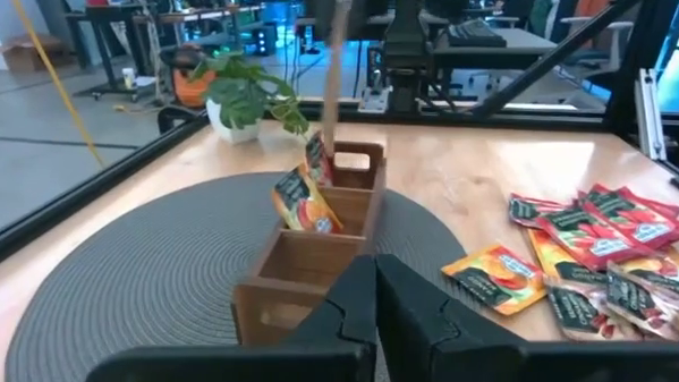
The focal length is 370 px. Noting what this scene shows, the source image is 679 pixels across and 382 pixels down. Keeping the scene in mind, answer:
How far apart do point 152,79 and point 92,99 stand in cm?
77.1

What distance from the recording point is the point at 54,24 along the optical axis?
4.497 m

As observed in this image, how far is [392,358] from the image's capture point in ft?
0.273

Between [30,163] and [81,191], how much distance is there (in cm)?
285.7

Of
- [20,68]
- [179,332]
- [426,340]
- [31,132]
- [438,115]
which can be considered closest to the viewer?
[426,340]

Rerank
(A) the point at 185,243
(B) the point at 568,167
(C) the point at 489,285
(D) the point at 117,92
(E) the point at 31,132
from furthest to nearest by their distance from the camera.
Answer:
(D) the point at 117,92 → (E) the point at 31,132 → (B) the point at 568,167 → (A) the point at 185,243 → (C) the point at 489,285

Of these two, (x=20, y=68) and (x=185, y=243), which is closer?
(x=185, y=243)

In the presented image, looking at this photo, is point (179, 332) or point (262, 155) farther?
point (262, 155)

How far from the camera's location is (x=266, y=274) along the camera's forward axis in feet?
0.851

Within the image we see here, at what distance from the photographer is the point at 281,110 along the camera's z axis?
57.7 centimetres

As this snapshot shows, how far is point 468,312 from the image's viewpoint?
68 millimetres

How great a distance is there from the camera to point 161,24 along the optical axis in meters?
3.985

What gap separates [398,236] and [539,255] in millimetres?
127

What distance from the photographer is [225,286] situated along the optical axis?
30.1 cm

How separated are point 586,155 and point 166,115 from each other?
69.1 centimetres

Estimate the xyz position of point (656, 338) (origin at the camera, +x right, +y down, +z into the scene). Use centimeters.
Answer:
(21.8, 10.1, 24.9)

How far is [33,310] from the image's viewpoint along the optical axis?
0.912 feet

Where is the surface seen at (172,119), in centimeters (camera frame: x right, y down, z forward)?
(-30.2, -12.9, 66.3)

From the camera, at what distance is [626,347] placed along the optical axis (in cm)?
3.5

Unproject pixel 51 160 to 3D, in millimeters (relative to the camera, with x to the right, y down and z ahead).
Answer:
(-2082, -221, 2617)

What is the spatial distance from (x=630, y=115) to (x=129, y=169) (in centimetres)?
76.9

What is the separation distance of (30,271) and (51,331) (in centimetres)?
10.0

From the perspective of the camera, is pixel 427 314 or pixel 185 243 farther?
pixel 185 243
